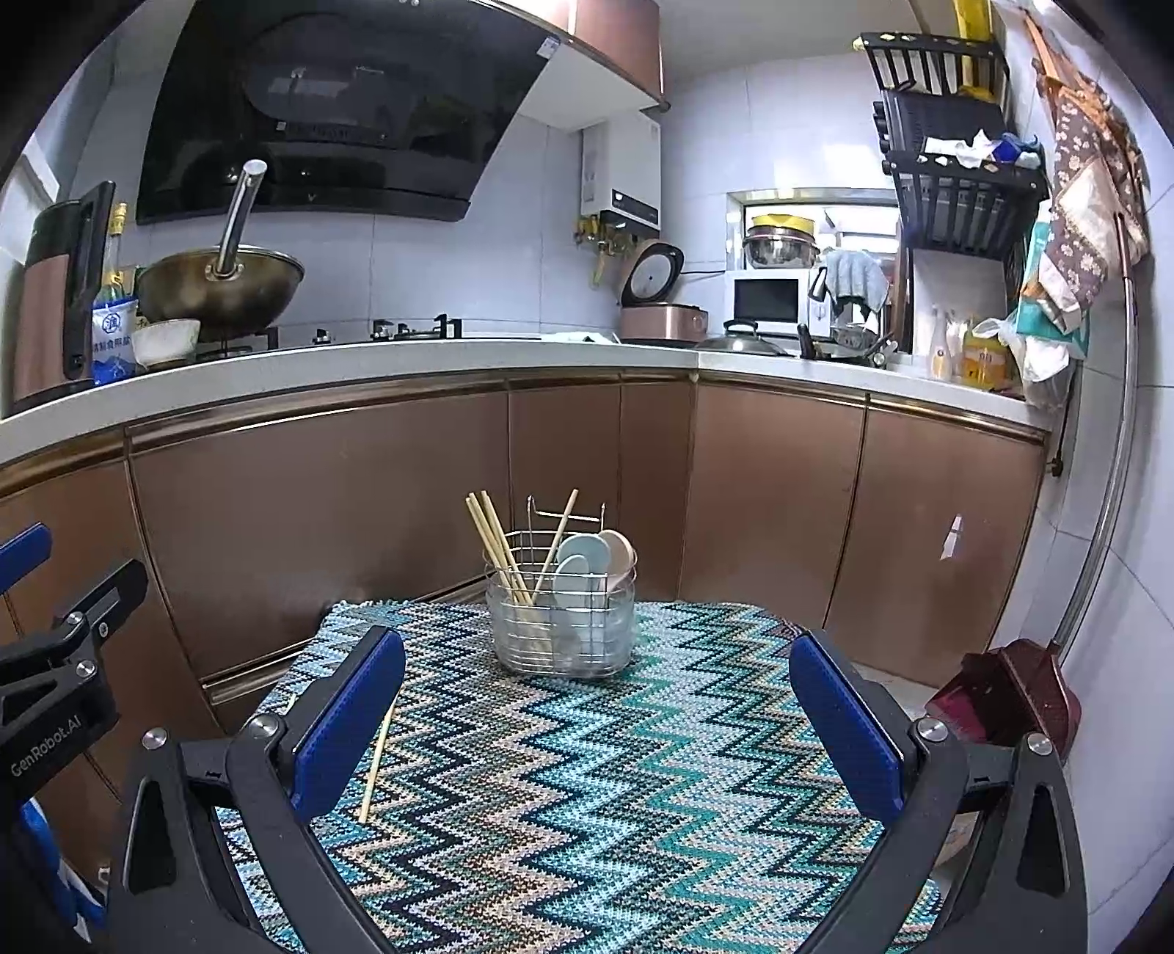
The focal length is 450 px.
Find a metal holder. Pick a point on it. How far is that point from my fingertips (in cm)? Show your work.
Where the fingertips would meet: at (601, 625), depth ≈ 12.9 cm
Metal holder: at (577, 630), depth ≈ 41.9 cm
Forward = object depth - fingertip depth = 41.9 - 12.9 = 29.0 cm
Right of the fingertips ≈ -2.1 cm
Down from the fingertips ≈ 8.8 cm
Straight-line distance = √(forward² + right² + down²) = √(29.0² + (-2.1)² + 8.8²) = 30.4 cm
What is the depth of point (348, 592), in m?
0.552
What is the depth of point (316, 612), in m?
0.518
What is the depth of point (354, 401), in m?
0.504
